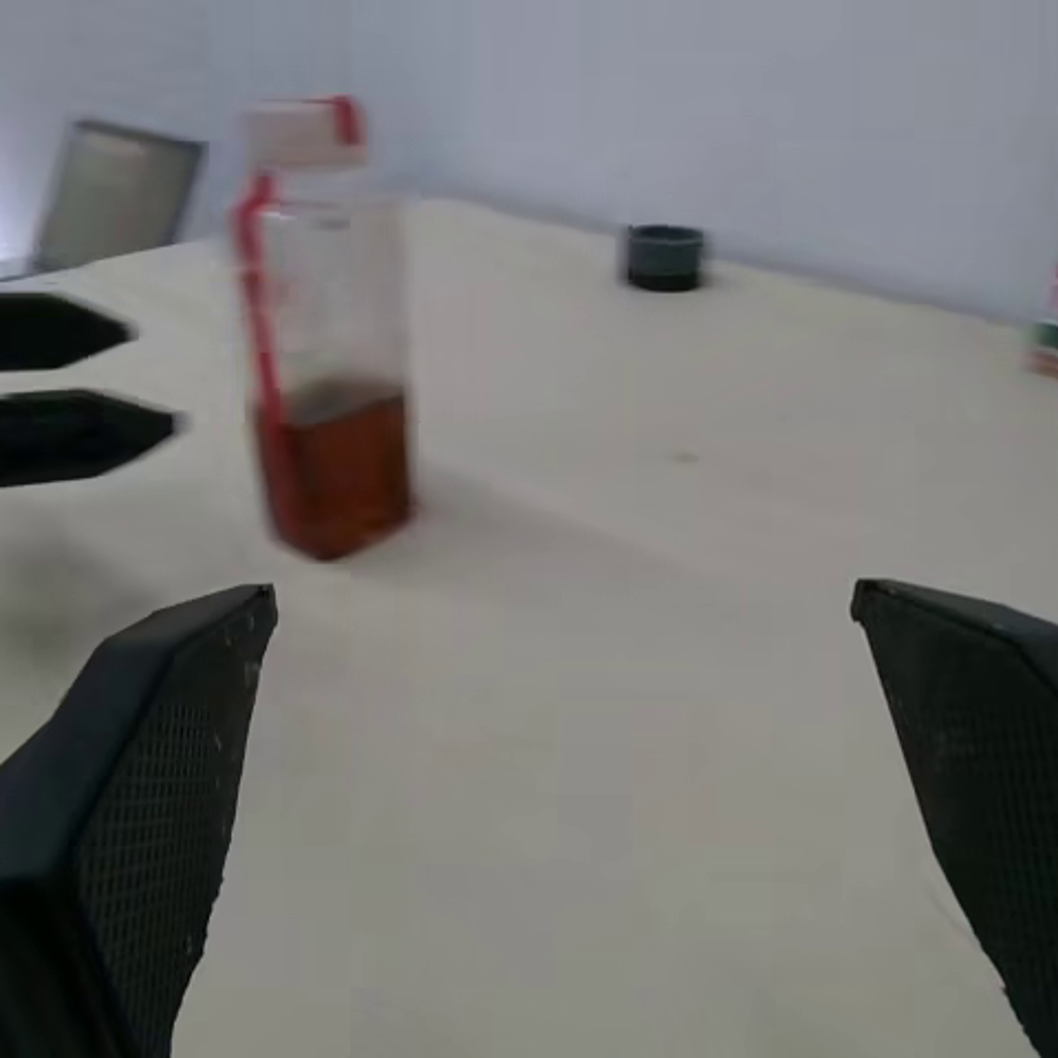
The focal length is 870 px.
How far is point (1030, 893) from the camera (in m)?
0.07
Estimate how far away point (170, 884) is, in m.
0.07
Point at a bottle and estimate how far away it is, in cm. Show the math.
Position in the image: (318, 241)
Endpoints: (307, 102), (344, 555)
Apparent size = √((344 − 307)² + (555 − 102)²) = 455 px
Real size ≈ 17.2 cm
Depth = focal length × real size ÷ apparent size = 870 × 17.2 ÷ 455 = 32.9 cm
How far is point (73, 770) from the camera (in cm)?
6.2
